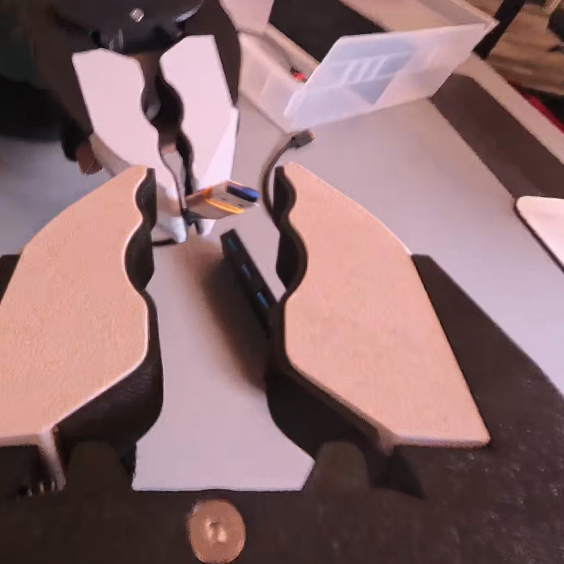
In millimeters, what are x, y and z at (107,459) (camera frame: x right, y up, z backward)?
(-23, -21, -61)

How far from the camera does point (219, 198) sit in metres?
0.147

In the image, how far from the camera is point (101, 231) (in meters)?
0.095

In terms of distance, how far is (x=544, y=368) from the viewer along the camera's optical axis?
1.193 ft

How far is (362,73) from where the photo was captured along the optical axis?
16.51 inches

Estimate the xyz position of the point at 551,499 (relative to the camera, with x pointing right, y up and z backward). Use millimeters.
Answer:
(30, -24, -66)

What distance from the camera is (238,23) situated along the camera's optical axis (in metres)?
0.526

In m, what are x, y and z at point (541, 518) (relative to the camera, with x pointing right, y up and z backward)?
(0.028, -0.025, -0.065)

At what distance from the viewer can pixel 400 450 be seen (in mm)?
69

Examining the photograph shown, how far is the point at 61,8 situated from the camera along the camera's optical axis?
0.587 feet

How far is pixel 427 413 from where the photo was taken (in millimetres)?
73

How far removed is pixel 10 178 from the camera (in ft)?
0.922
